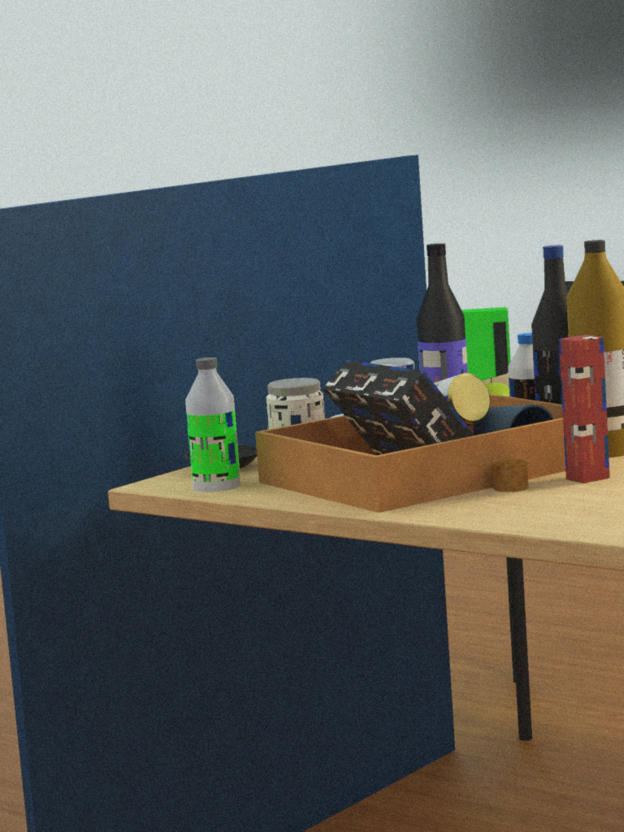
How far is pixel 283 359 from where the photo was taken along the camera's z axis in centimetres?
347.9

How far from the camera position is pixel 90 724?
10.339 ft

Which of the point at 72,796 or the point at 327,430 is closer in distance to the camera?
the point at 327,430

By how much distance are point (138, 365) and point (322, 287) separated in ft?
1.633

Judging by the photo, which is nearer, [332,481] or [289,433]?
[332,481]

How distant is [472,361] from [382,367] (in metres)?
1.535

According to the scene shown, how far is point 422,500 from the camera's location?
8.533ft

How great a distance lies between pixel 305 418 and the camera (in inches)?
112.33

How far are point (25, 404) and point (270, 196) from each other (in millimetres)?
674

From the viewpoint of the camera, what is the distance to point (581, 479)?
2.651 m

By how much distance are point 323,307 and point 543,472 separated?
0.940 metres

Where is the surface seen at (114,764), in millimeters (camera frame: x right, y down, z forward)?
(-326, 577, 3200)

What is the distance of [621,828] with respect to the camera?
350.3 cm

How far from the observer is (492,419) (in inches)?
109.15

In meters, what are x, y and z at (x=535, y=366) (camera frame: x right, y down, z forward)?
(0.334, -0.075, 2.888)

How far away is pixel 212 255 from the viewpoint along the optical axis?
331.7 cm

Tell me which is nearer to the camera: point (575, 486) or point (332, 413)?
point (575, 486)
